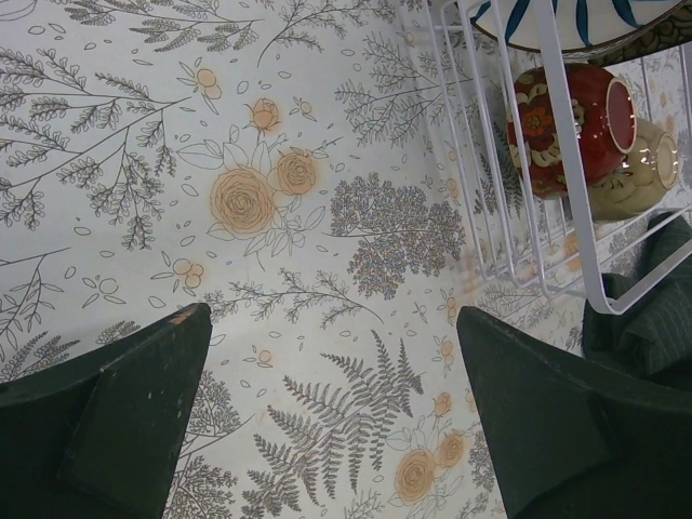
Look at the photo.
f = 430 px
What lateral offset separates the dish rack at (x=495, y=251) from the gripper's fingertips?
My estimate is 140 mm to the right.
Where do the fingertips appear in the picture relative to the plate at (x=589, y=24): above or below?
The fingertips appear below the plate at (x=589, y=24) in the picture.
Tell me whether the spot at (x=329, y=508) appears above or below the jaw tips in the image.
In the image, the spot at (x=329, y=508) is below the jaw tips.
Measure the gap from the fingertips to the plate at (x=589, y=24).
approx 301 mm
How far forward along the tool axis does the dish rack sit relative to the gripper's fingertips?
167 mm more.
